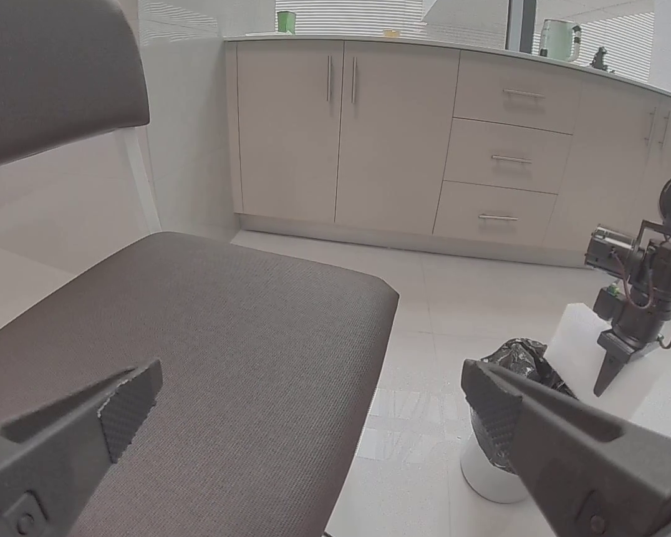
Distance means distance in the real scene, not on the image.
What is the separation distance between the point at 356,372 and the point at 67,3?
1.634 feet

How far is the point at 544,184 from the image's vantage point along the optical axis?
1033 millimetres

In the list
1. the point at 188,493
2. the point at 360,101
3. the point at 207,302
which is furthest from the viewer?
the point at 360,101

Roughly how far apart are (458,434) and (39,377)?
753mm

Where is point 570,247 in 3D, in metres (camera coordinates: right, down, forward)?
(0.949, -0.050, 1.154)

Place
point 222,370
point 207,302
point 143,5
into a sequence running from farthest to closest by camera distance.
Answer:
point 143,5, point 207,302, point 222,370

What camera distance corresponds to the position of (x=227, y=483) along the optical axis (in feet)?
0.598

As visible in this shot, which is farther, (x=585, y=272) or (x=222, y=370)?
(x=585, y=272)

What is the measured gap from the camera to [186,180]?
2.852 feet

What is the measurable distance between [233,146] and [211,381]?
1.060 meters

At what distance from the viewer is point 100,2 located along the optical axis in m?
0.248

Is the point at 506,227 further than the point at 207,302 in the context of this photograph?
Yes

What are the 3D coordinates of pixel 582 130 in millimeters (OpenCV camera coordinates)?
(871, -436, 903)

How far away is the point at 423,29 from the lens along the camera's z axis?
4.103 feet

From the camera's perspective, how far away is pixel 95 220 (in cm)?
78.1

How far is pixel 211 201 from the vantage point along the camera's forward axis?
1054 millimetres

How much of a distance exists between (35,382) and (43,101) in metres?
0.284

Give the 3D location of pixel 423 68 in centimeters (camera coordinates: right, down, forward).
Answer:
(29.1, -61.9, 88.2)

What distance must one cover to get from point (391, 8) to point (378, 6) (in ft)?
0.213

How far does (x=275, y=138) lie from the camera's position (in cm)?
107.3

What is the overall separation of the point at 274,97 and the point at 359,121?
1.013 ft

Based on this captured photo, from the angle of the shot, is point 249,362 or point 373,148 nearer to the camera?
point 249,362

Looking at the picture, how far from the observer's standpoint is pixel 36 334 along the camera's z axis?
0.248m
